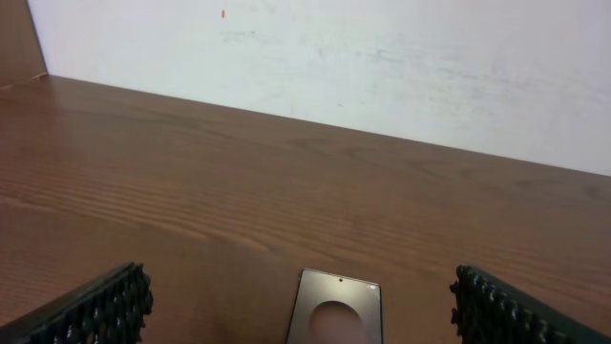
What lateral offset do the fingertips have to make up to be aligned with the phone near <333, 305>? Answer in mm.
Right: 24 mm.

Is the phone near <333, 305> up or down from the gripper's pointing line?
Down.

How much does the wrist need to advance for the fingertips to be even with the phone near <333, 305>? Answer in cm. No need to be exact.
Roughly 13 cm.

